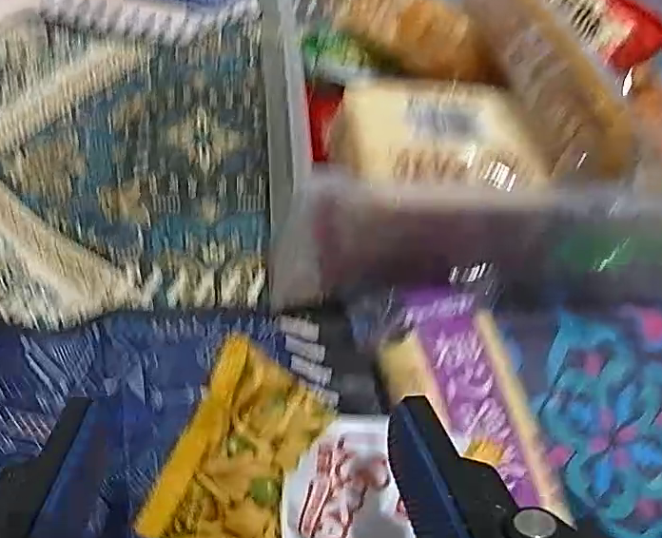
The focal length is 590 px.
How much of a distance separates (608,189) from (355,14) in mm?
125

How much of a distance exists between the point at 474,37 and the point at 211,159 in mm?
126

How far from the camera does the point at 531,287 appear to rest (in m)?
0.231

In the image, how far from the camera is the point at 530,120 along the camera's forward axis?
19.7 centimetres

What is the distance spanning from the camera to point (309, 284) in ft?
0.690

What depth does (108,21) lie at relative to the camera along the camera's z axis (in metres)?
0.290

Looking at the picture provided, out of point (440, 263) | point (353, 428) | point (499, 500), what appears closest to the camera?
point (499, 500)

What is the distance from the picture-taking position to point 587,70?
180mm

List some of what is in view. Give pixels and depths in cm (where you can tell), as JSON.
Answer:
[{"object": "clear plastic bin", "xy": [441, 226]}, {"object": "purple biscuit pack", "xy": [479, 397], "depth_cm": 17.7}]

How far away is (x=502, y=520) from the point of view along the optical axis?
0.081 m

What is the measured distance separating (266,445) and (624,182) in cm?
14.4

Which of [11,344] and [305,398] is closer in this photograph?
[305,398]

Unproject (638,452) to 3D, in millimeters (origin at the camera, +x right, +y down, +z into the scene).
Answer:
(121, 70, 197)

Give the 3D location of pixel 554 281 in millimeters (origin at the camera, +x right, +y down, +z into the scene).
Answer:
(92, 5, 230)

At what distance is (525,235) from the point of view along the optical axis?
196 millimetres

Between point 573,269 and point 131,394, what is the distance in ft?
0.570

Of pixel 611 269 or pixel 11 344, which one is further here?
pixel 611 269

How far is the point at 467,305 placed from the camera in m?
0.198
